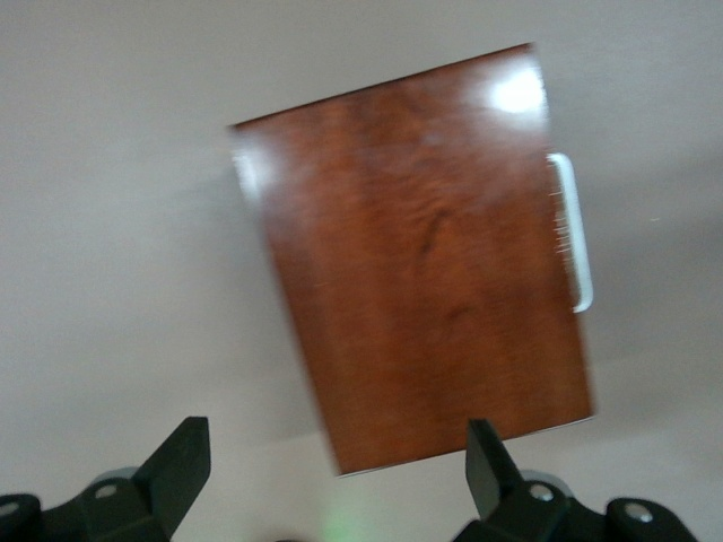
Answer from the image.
Operator: Within 1 inch, is the end effector aimed at the box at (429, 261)?
A. Yes
B. No
Robot: B.
Operator: Teleop check — nudging the hand 3.6 inches forward, would it still be short of the box?
A. Yes
B. No
Robot: A.
